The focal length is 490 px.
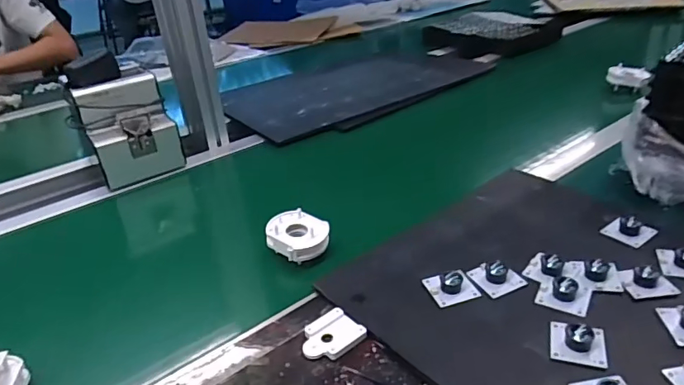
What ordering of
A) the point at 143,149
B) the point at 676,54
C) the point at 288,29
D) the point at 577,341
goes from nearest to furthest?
the point at 577,341 < the point at 676,54 < the point at 143,149 < the point at 288,29

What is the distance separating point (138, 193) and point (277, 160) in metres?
0.241

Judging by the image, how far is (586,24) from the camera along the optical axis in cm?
144.0

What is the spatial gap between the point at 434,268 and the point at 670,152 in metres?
0.333

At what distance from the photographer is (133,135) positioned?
74.8 centimetres

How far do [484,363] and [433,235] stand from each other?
0.640 ft

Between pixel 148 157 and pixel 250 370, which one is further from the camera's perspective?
pixel 148 157

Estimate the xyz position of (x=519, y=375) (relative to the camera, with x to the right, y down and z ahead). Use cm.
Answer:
(14.5, 15.0, 40.5)

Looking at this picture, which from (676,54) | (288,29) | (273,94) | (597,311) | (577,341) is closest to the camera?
(577,341)

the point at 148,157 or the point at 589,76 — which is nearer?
the point at 148,157

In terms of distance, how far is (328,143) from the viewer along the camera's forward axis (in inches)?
35.65

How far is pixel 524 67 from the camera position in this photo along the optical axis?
3.871 ft

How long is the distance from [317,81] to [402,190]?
1.476 feet

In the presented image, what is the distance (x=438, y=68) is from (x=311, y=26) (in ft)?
2.482

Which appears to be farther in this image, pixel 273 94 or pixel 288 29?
pixel 288 29

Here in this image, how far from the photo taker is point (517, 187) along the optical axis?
667mm

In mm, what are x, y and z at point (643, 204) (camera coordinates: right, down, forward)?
(366, 15, 601)

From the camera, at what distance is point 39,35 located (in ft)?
4.881

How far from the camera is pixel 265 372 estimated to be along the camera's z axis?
43.2cm

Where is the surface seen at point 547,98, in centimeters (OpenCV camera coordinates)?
(42.6, -19.4, 102.3)

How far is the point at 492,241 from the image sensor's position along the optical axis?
562mm

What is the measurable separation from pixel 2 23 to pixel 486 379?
1.661 meters

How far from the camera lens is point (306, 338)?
17.96 inches
